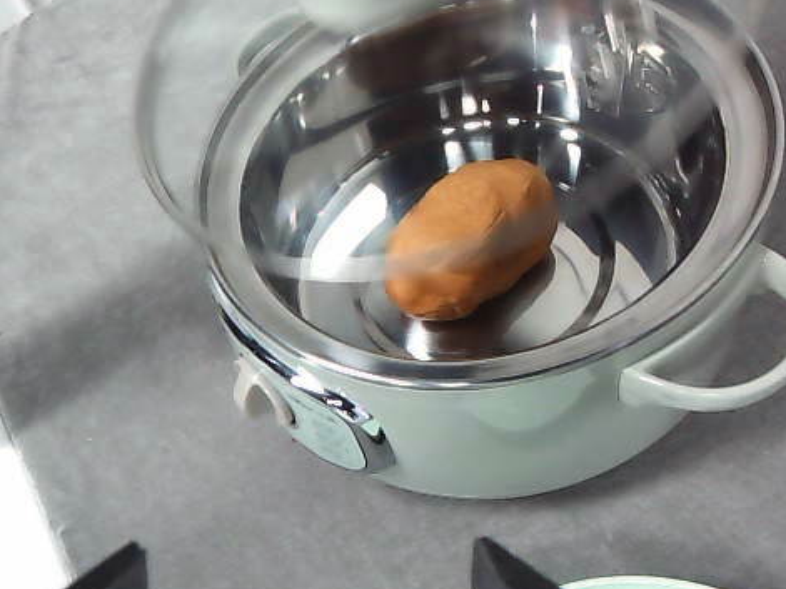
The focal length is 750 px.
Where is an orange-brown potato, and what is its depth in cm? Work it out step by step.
Pixel: (483, 224)
Opposite edges: (396, 304), (543, 171)
Size in the image = √((543 - 396)² + (304 - 171)²) = 198 px
Physical size ≈ 9.1 cm
Depth = focal length × physical size / size in the image = 750 × 9.1 / 198 = 34.5 cm
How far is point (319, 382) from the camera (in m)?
0.30
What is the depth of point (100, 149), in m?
0.59
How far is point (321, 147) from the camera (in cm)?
41.5
